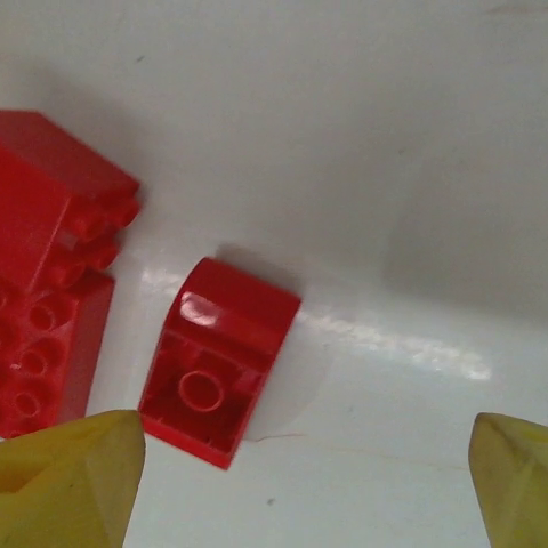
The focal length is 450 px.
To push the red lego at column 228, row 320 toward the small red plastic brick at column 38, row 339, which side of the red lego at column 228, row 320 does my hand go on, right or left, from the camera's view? right
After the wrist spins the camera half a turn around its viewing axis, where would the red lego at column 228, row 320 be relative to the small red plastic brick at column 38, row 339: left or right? left
